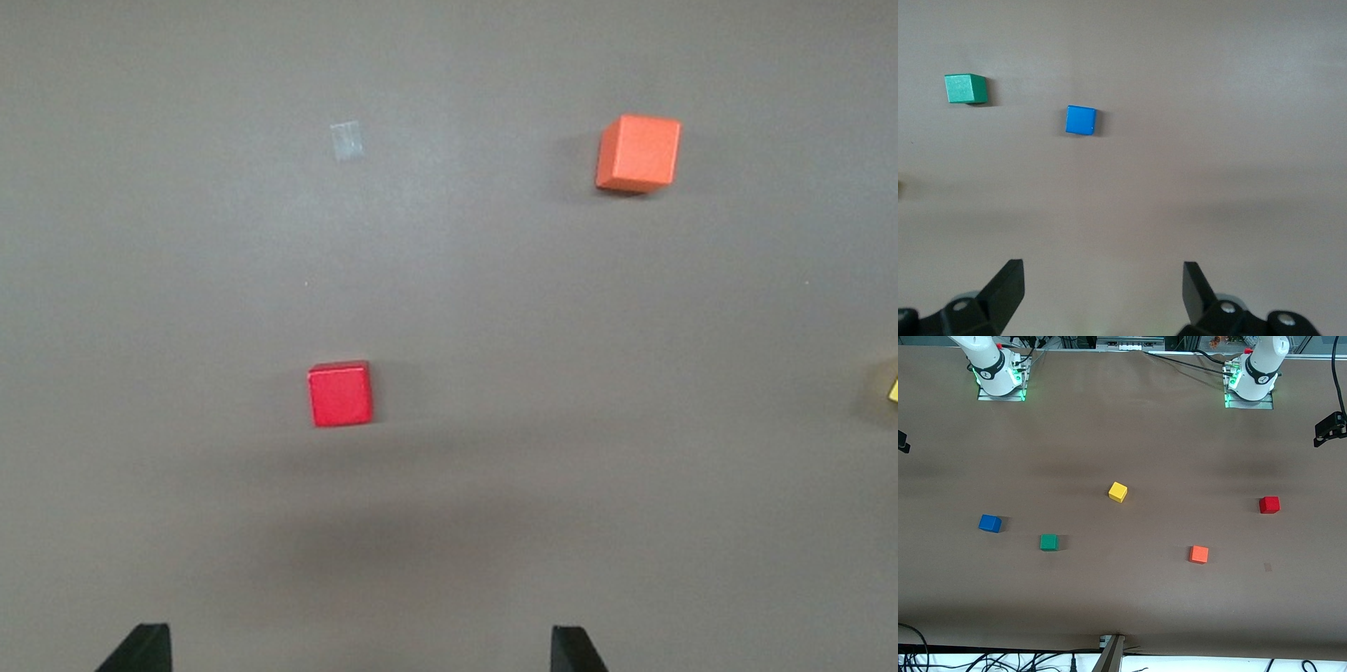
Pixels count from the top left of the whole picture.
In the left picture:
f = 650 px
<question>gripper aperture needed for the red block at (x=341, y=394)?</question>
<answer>0.053 m</answer>
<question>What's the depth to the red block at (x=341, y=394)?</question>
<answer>0.543 m</answer>
